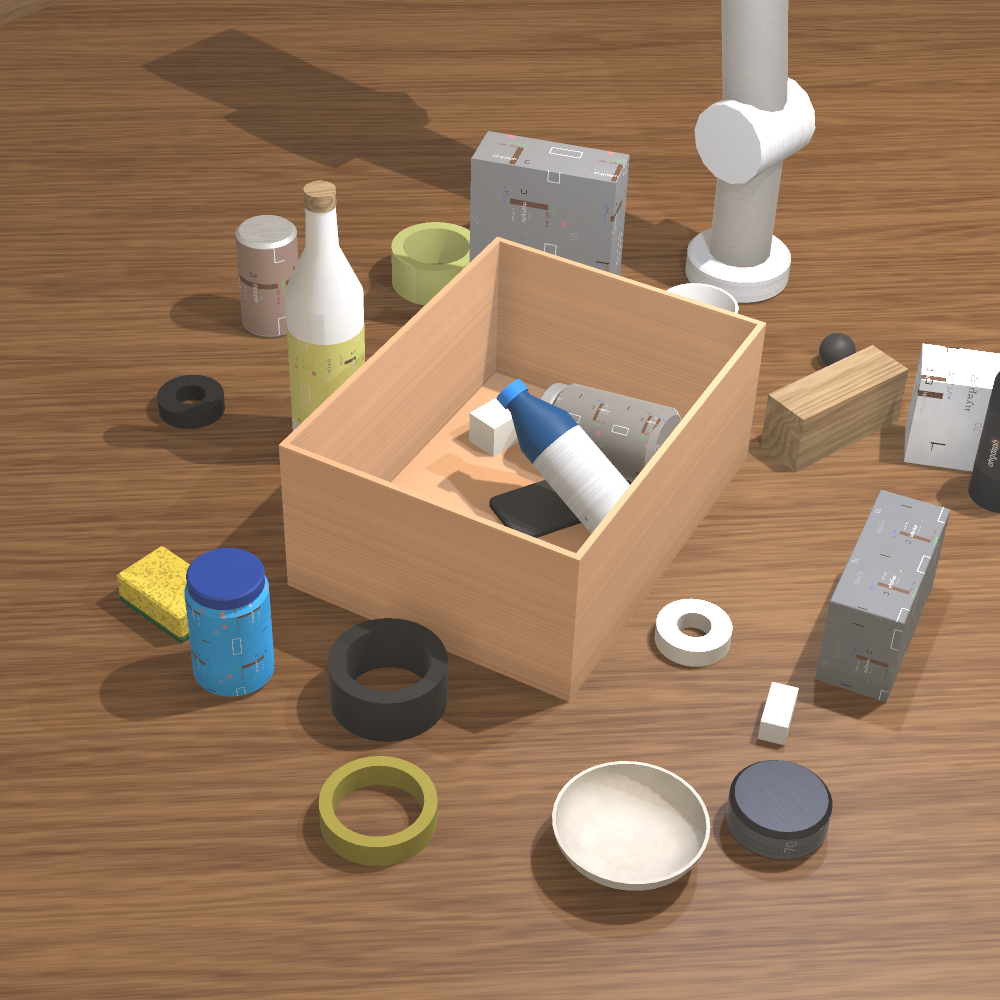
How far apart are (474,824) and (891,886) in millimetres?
344

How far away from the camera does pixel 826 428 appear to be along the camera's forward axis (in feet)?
6.286

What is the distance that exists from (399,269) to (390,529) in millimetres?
552

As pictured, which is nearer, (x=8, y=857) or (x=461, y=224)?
(x=8, y=857)

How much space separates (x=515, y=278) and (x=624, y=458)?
24.5 centimetres

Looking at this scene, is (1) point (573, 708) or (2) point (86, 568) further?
(2) point (86, 568)

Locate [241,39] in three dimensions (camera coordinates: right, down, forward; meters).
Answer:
(-0.361, -0.643, 2.623)

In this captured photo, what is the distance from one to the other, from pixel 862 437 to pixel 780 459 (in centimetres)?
9.9

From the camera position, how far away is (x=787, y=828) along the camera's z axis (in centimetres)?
152.2

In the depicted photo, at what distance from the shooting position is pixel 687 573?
1.804m

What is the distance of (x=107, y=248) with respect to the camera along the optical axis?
221.1 cm

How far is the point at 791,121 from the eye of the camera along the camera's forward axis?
2045 millimetres

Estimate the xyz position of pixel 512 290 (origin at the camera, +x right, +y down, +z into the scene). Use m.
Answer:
(0.013, -0.219, 1.960)

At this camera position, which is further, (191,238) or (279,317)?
(191,238)

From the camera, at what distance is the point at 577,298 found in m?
1.923

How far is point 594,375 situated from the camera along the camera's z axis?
6.467 feet

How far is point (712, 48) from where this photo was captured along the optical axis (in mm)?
2639
